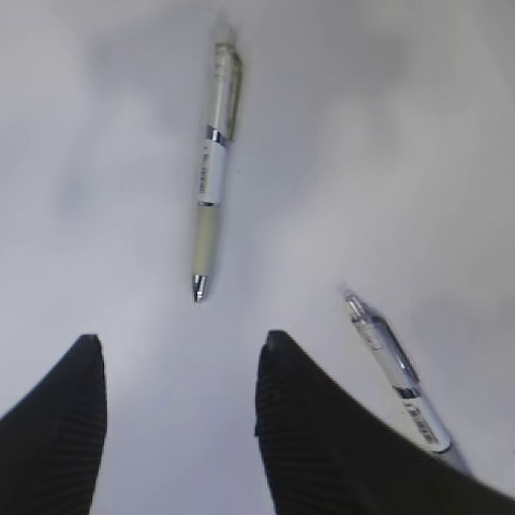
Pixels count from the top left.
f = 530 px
Q: Would the gripper still be short of the grey pen located at [369, 324] after advancing 300 mm in the direction it points? Answer yes or no.
A: No.
Q: Before grasping the grey pen located at [369, 324], should you move the gripper right? Answer yes or no.
A: Yes.
